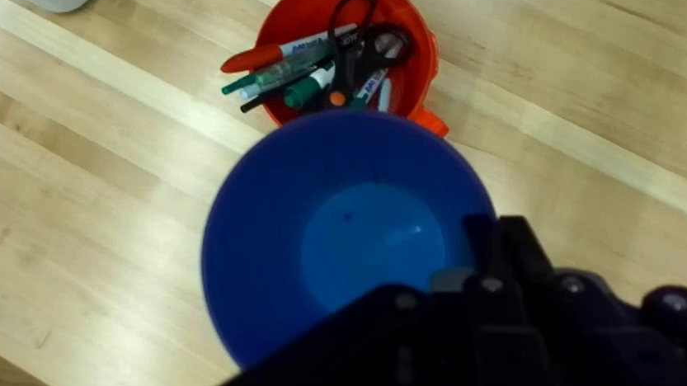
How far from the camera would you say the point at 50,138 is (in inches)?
22.86

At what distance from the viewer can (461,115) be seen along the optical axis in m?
0.53

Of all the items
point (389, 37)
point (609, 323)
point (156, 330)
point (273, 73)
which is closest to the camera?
point (609, 323)

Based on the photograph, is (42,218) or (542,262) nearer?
(542,262)

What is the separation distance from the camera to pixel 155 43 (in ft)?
1.88

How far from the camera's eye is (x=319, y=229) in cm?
19.9

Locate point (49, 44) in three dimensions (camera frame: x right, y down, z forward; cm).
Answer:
(-27.3, -13.9, 58.8)

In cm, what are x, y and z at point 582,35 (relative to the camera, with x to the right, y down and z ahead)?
(20.9, -13.8, 51.5)

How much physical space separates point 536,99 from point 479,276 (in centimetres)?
42.5

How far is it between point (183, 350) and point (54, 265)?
0.471 ft

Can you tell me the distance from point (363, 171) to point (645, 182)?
395 millimetres

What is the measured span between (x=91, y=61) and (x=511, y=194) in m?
0.40

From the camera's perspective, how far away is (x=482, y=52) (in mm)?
526

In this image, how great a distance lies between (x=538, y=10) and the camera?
20.55 inches

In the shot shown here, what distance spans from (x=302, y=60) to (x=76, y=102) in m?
0.24

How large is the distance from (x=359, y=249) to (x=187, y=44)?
42.7cm

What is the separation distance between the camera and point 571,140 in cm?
51.0

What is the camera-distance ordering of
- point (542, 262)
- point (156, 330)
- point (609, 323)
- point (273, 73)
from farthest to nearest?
point (156, 330)
point (273, 73)
point (542, 262)
point (609, 323)

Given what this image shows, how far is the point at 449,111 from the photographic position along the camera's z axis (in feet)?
1.73

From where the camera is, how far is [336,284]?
19.8 centimetres

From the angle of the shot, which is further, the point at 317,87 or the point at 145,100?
the point at 145,100

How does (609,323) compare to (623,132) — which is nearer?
(609,323)

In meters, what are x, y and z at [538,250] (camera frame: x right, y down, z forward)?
(0.047, 0.014, 0.143)
